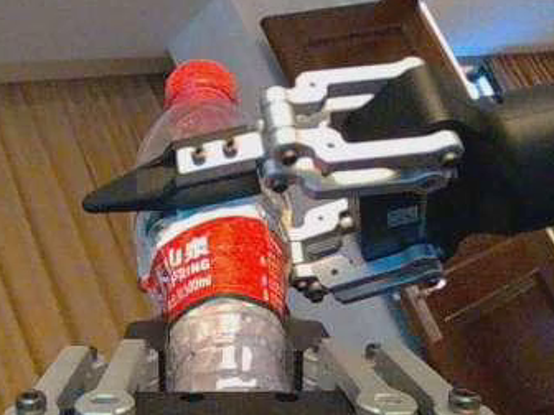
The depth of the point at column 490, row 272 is 237.8 cm.
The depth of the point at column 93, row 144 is 279.4 cm.
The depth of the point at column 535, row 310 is 248.0 cm.
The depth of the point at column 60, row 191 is 257.5 cm.
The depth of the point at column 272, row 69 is 239.7 cm.
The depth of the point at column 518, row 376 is 229.1 cm.
